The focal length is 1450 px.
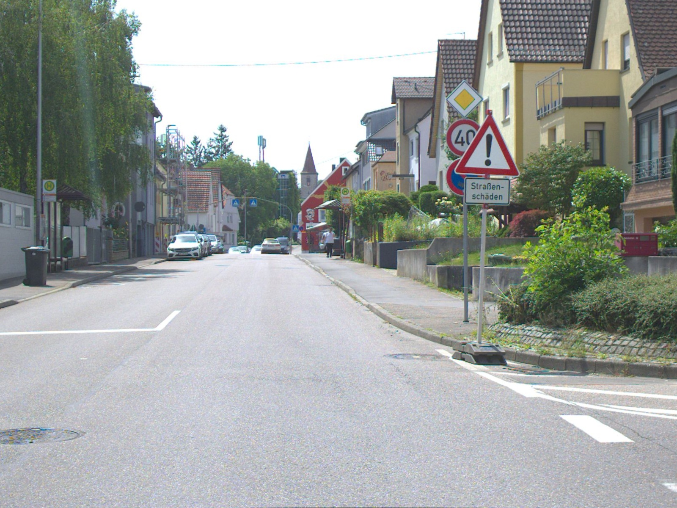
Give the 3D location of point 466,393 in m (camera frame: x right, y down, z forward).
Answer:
(1.19, 1.28, 13.39)

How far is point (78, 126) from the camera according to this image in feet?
162

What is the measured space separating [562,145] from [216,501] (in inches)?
1605

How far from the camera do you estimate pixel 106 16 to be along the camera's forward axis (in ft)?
170

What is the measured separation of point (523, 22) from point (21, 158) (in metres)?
21.1

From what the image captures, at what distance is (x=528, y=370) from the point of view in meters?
16.5

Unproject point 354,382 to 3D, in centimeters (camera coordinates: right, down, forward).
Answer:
(16, 128, 1456)

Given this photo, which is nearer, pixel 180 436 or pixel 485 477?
pixel 485 477

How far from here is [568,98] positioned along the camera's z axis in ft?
160

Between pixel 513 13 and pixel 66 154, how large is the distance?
2044 centimetres

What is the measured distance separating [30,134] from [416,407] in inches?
1518

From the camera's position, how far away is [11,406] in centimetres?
1242

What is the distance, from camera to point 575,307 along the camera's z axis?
59.1 feet

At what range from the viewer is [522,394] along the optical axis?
13.4m

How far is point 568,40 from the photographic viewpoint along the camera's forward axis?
2275 inches

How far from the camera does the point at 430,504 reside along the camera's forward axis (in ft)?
26.2

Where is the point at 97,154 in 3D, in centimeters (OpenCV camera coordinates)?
(-824, -337, 4963)

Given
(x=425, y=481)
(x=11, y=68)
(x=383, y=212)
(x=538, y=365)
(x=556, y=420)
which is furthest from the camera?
(x=383, y=212)

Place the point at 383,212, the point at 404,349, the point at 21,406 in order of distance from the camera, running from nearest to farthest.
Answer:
the point at 21,406, the point at 404,349, the point at 383,212

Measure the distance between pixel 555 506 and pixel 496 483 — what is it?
2.47ft

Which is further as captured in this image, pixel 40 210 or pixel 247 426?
pixel 40 210

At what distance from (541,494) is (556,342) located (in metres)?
9.59

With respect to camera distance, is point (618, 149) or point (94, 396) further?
point (618, 149)
